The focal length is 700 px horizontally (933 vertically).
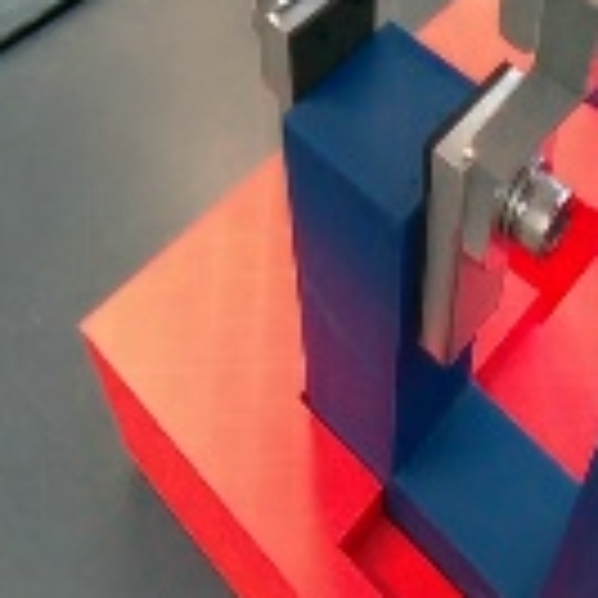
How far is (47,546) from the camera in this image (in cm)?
23.4

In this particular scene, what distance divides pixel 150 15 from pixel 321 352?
27.4 cm

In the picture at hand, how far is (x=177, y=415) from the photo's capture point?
0.190 metres

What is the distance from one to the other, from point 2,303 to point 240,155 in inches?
4.45

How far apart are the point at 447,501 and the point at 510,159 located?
8.1cm

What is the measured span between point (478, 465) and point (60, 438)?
0.154m

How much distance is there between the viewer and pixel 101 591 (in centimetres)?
22.3

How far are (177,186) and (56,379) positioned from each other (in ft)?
0.291

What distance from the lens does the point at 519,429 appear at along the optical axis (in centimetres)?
18.6

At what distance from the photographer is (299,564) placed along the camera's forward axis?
16.3 centimetres

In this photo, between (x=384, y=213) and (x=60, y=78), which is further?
(x=60, y=78)

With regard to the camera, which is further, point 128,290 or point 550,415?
point 128,290

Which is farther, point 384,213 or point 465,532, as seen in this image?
point 465,532

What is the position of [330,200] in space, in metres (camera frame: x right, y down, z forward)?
(0.006, -0.014, 0.142)

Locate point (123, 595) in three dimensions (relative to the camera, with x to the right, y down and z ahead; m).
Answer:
(-0.056, 0.071, 0.222)

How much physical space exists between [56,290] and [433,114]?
0.666ft

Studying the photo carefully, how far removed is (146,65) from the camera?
378mm

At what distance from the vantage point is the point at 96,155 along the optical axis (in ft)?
1.124

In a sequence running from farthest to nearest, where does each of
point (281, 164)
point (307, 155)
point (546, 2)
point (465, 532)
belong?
point (281, 164), point (465, 532), point (307, 155), point (546, 2)

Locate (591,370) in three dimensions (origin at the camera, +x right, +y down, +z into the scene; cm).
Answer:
(8.4, 1.5, 19.6)

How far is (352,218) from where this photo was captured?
0.138 meters

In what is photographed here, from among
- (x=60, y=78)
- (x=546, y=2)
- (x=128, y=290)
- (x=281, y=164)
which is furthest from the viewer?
(x=60, y=78)

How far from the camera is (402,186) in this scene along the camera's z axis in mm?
131
